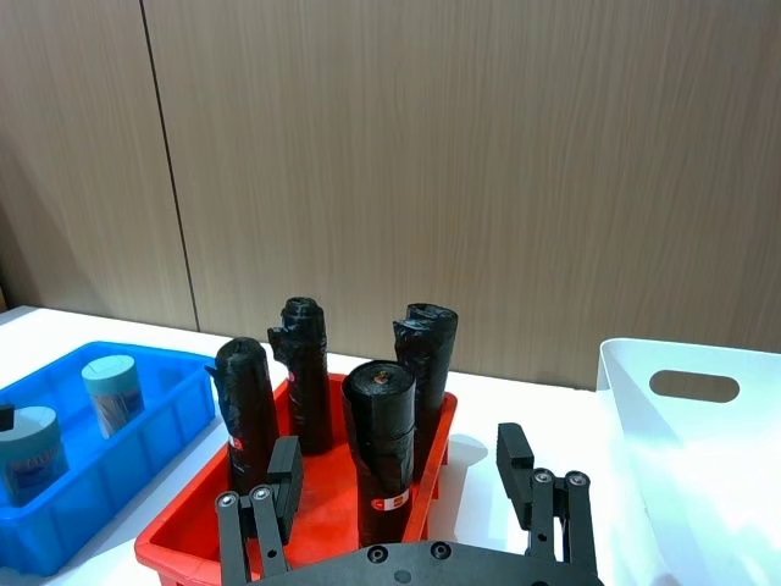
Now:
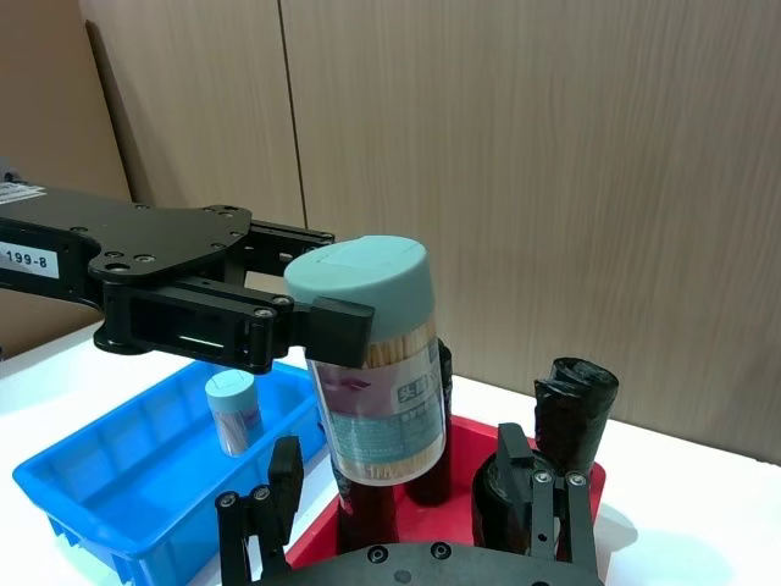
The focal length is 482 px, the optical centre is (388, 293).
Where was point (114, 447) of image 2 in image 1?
out of view
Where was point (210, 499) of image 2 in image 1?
[95, 465]
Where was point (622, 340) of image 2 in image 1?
[469, 303]
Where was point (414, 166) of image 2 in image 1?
[283, 161]
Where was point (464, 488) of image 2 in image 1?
[344, 438]
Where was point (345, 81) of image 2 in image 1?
[215, 82]
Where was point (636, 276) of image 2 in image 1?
[474, 247]
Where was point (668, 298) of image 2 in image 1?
[499, 264]
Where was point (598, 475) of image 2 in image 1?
[451, 401]
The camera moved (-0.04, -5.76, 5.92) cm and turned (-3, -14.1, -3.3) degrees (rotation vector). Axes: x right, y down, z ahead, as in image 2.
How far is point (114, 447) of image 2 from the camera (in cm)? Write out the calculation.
In image 1: out of view, so can't triangulate
Depth by eye ≈ 48.1 cm
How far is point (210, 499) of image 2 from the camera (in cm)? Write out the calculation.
In image 1: (95, 465)
Lens distortion: small
Without the rotation = (95, 465) rotated by (3, 14.1, 3.3) degrees = (235, 409)
Parallax in y = 409 - 499 = -90 px
Pixels from centre = 409 - 293 = 116 px
Depth = (focal length * move down - pixels from centre * move ahead) / parallax = (482 * (-5.76) - 116 * 5.92) / (-90) = (-2776.32 - 686.72) / (-90) = -3463.04 / (-90) = 38.5 cm
